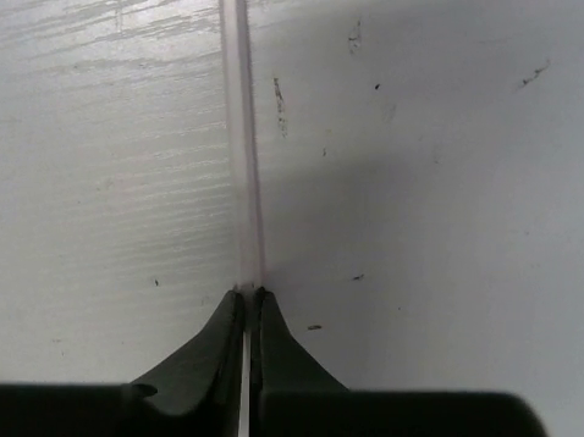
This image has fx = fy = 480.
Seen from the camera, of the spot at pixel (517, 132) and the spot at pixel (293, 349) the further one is the spot at pixel (517, 132).
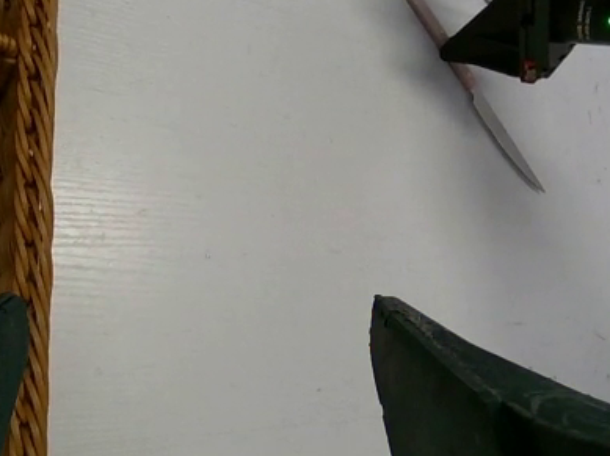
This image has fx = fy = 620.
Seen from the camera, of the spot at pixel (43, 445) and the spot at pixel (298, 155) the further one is the spot at pixel (298, 155).
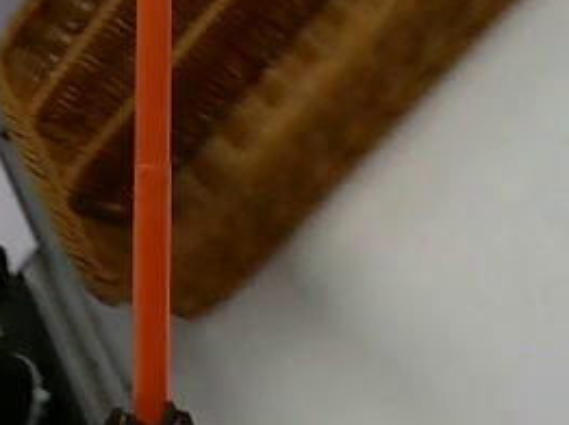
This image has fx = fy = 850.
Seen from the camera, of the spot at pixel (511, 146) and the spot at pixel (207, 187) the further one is the spot at pixel (207, 187).
